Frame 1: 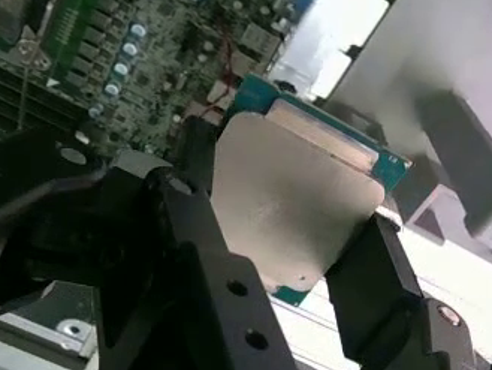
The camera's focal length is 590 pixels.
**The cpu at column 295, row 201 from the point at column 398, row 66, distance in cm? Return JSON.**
{"estimate_cm": 26.2}

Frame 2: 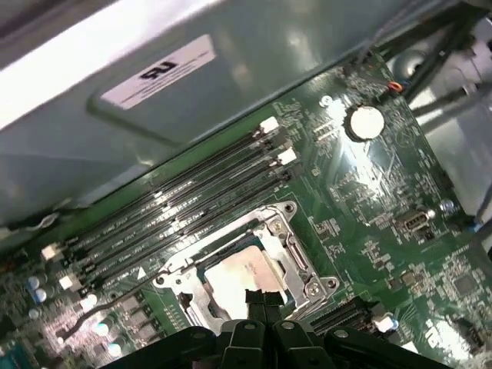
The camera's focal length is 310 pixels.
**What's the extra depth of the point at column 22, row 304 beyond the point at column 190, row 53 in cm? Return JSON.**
{"estimate_cm": 11.9}

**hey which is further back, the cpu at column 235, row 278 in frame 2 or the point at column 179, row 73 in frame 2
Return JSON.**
{"estimate": "cpu at column 235, row 278 in frame 2"}

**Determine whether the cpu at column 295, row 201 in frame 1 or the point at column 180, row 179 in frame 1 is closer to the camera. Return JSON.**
{"estimate": "point at column 180, row 179 in frame 1"}

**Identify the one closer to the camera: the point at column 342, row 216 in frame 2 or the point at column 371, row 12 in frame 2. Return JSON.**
{"estimate": "point at column 371, row 12 in frame 2"}

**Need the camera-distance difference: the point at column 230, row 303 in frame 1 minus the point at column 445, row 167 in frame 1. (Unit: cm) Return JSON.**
{"estimate_cm": -26.1}

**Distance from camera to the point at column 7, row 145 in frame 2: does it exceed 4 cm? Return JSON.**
{"estimate": true}

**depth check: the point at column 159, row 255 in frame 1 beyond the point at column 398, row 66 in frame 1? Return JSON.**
{"estimate": false}

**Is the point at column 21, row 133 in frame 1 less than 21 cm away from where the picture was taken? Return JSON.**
{"estimate": true}

